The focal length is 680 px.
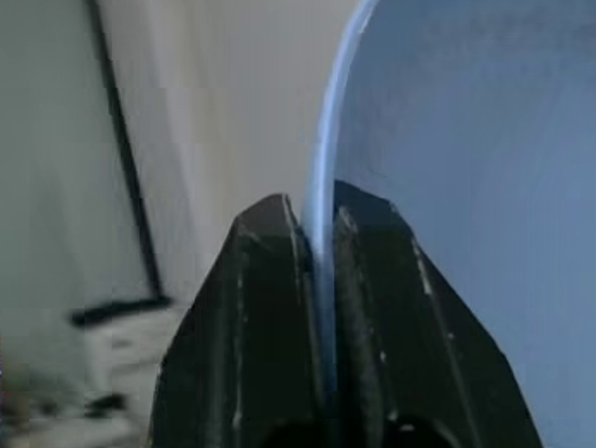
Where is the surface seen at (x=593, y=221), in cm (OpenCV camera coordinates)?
(6.6, -0.1, 15.7)

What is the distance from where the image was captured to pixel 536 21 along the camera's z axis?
0.154 metres

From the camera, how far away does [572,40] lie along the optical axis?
0.530ft

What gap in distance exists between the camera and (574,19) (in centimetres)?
16.1

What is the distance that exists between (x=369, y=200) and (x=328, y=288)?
13 millimetres

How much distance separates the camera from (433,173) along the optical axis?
0.133 metres

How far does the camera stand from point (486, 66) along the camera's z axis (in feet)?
0.475

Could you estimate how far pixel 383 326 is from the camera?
6.8cm

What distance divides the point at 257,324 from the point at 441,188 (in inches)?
3.02

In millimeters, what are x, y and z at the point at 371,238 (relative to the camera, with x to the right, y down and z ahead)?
(8, 1, 76)

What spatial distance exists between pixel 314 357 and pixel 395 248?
1.6 cm

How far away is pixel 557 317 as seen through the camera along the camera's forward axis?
0.466 ft

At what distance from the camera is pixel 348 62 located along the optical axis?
9.5 centimetres

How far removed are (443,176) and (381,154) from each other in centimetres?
1.8

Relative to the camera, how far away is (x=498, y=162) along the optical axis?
0.481ft

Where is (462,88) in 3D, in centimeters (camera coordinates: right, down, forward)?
(3.3, -2.8, 14.0)
